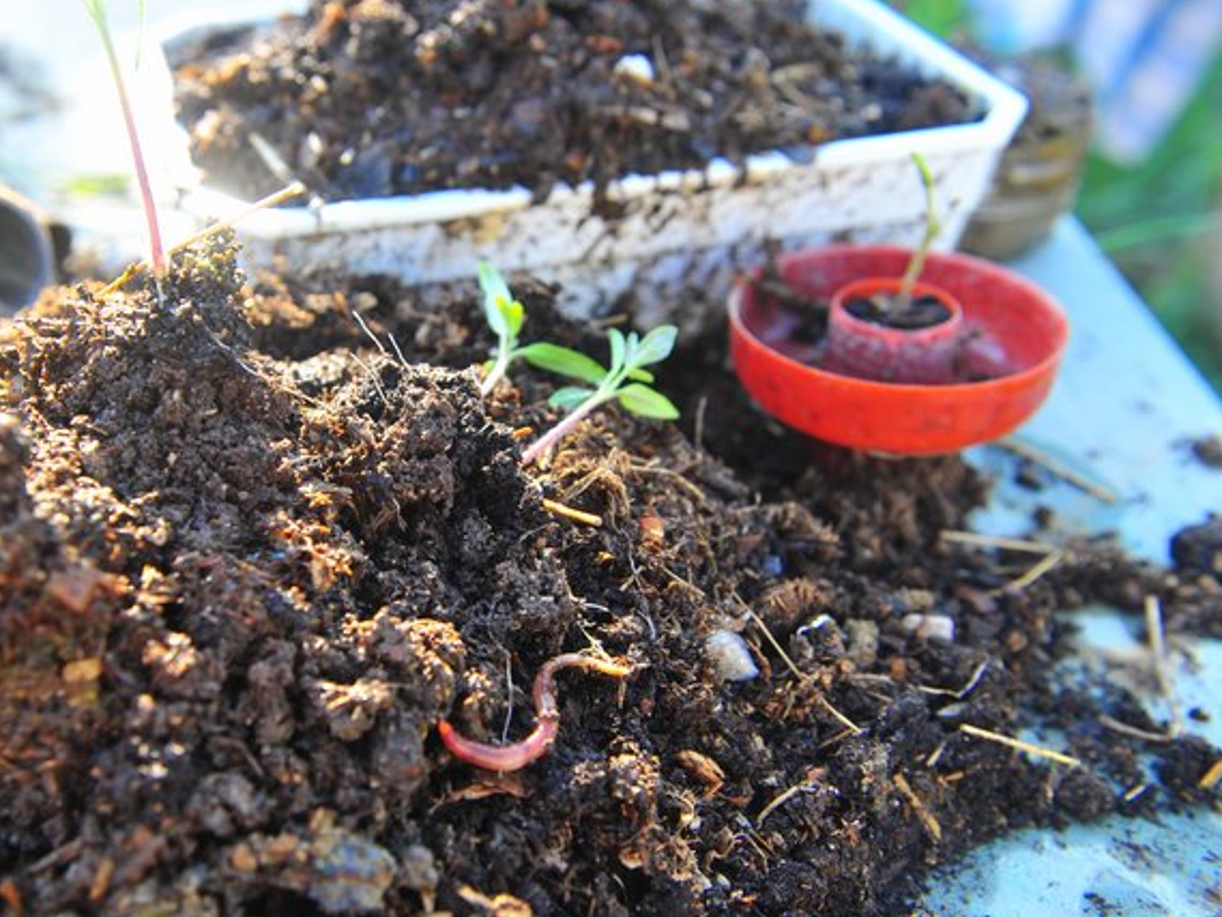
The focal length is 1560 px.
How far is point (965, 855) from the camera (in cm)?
35.8
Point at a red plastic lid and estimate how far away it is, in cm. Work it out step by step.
Position in the image: (898, 409)
Endpoints: (731, 344), (1057, 361)
Size in the image = √((1057 − 731)² + (361 − 344)²) = 326 px
Physical size ≈ 8.8 cm
Depth = focal length × physical size ÷ size in the image = 1560 × 8.8 ÷ 326 = 42.1 cm
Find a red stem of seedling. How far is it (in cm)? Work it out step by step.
Position in the image: (138, 159)
Endpoints: (102, 28), (164, 273)
Size in the image = √((164 − 102)² + (273 − 28)²) = 253 px
Physical size ≈ 5.5 cm
Depth = focal length × physical size ÷ size in the image = 1560 × 5.5 ÷ 253 = 33.9 cm
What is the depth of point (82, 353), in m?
0.341
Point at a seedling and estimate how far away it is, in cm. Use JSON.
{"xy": [97, 11], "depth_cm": 32.8}
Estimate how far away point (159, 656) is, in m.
0.296
